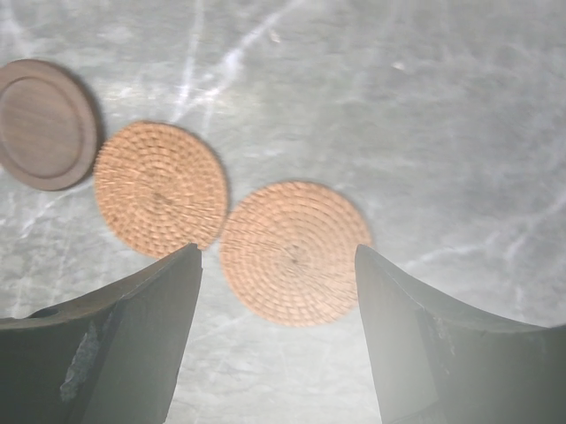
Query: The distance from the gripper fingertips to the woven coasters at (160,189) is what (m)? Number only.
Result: 0.128
